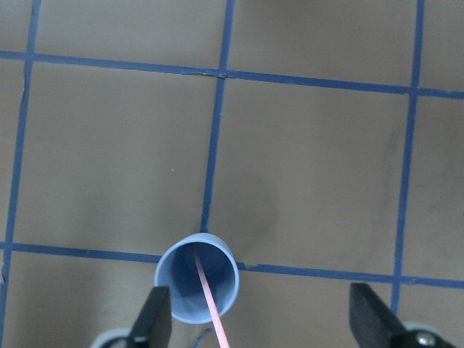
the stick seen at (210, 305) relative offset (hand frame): 34 mm left, 85 mm down and 153 mm forward
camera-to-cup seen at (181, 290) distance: 365 mm
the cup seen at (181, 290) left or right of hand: Left
